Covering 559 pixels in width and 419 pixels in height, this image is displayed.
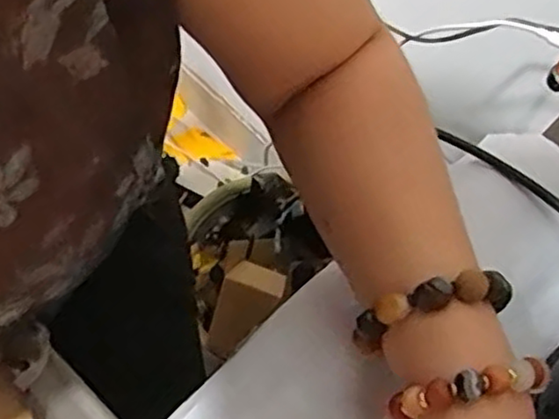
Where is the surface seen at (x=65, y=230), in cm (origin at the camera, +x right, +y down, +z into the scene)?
(-7.8, 0.8, 26.2)

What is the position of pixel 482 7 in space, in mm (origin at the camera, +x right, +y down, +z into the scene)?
(179, -178, 591)

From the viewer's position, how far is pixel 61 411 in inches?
12.91

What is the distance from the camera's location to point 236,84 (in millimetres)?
385

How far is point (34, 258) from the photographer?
0.857 ft

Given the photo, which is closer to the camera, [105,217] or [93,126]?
[93,126]

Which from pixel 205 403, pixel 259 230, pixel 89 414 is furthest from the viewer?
pixel 259 230

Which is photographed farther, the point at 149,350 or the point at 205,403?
the point at 149,350

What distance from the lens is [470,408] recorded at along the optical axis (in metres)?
0.254

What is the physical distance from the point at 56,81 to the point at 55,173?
0.113 ft

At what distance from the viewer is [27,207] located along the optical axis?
0.802ft

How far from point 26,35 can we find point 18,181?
0.167ft

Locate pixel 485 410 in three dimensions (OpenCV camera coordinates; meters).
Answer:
(0.077, 0.075, 0.255)

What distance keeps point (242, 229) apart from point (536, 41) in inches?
18.64

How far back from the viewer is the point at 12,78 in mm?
216

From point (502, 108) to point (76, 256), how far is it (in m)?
0.500

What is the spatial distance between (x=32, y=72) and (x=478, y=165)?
0.941ft

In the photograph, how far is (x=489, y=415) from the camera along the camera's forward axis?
25.5 centimetres

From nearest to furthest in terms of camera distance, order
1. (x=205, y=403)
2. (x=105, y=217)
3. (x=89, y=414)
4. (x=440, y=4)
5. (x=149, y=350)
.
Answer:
(x=105, y=217) < (x=89, y=414) < (x=205, y=403) < (x=149, y=350) < (x=440, y=4)

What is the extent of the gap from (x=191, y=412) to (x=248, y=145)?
0.929 m

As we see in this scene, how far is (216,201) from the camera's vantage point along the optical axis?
0.924 meters

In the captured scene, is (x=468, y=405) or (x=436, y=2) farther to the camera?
(x=436, y=2)

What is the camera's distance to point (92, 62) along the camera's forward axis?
0.753ft
